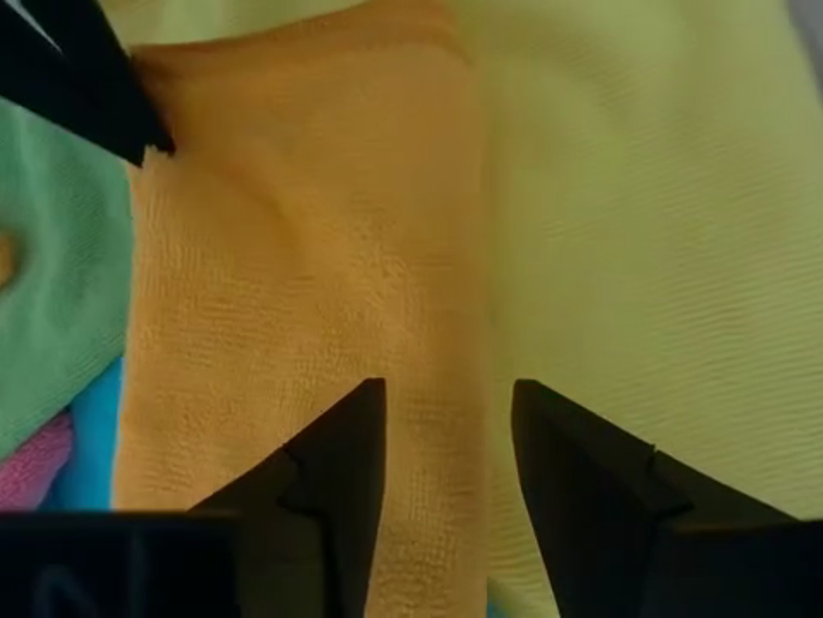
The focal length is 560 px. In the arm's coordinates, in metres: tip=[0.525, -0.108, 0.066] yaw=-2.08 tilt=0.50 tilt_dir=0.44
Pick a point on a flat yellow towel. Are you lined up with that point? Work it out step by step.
Flat yellow towel: at (679, 258)
Where the gripper would land: (486, 394)
Gap right in the image ≈ 0.041 m
Gap up in the image ≈ 0.032 m
Image right, in the arm's axes = (cos(yaw), sin(yaw)) = (cos(-2.08), sin(-2.08)) = (-0.487, -0.873)
Image up, in the arm's axes = (-sin(yaw), cos(yaw)) = (0.873, -0.487)
Move = gap right * image right + gap up * image up = 0.041 * (-0.487, -0.873) + 0.032 * (0.873, -0.487) = (0.008, -0.051) m
New position = tip + move = (0.525, -0.108) + (0.008, -0.051) = (0.533, -0.159) m
Length of the move = sqrt(0.008^2 + (-0.051)^2) = 0.052 m
Lined up (within 0.02 m)? 0.052 >= 0.02, so no
